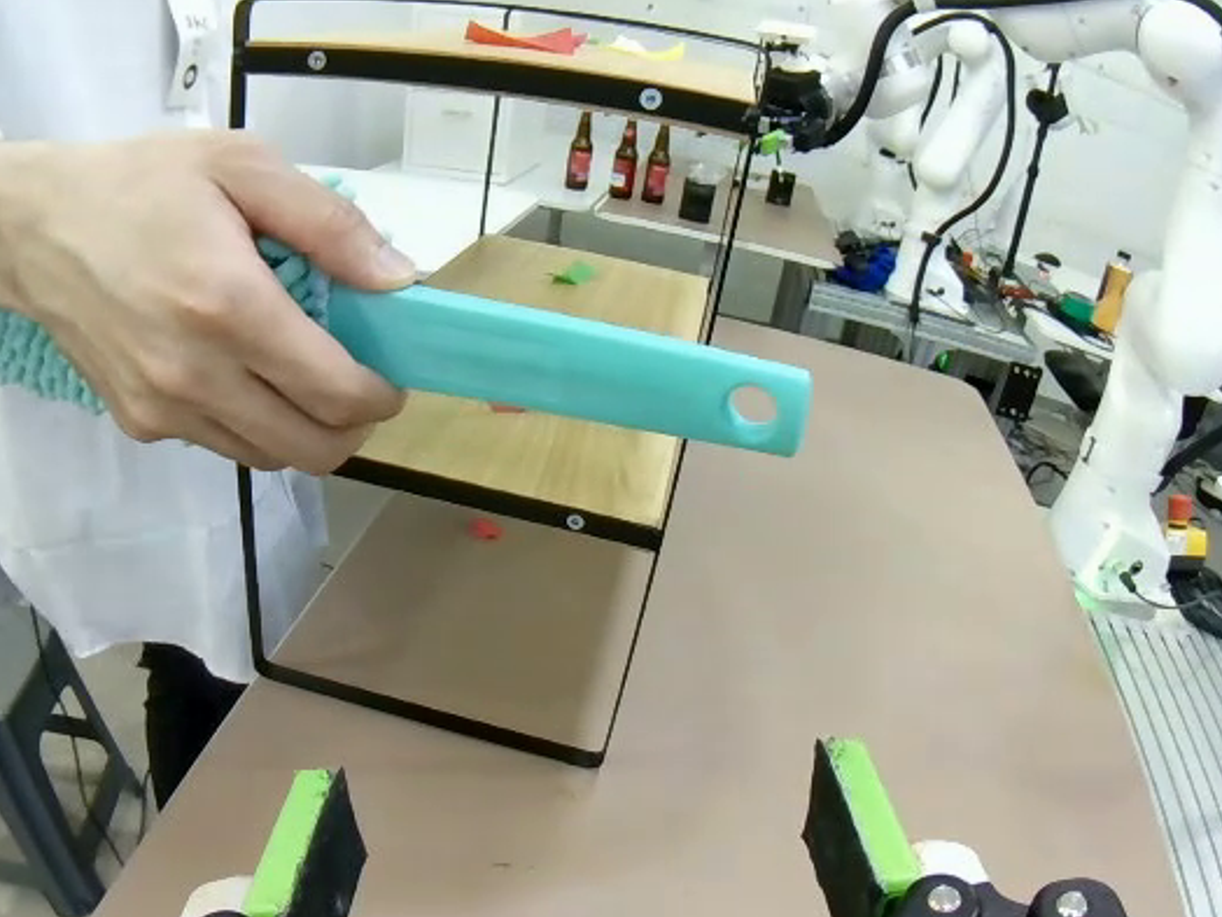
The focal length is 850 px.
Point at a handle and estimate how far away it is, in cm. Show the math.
Position in the image: (430, 339)
Opposite edges: (558, 415), (576, 318)
Size in pixels = sqrt((576 - 558)^2 + (415 - 318)^2) = 99 px
Real size ≈ 2.7 cm
Depth = focal length * real size / size in pixels = 850 * 2.7 / 99 = 23.2 cm
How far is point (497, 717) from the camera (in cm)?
47.7
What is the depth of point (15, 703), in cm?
97.2
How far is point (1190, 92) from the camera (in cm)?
58.4
